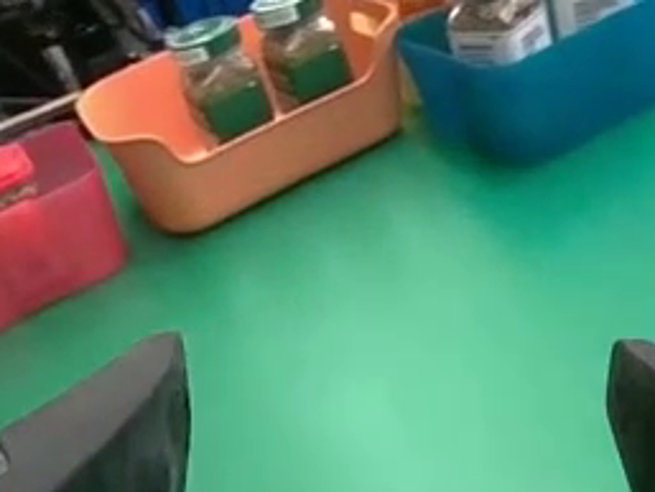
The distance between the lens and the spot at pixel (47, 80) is 41 in.
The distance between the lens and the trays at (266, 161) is 20 in.
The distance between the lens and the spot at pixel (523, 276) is 15 in.
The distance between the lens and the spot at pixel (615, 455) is 11 in.
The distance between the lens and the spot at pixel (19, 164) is 19 in.
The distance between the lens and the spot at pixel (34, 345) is 18 in.
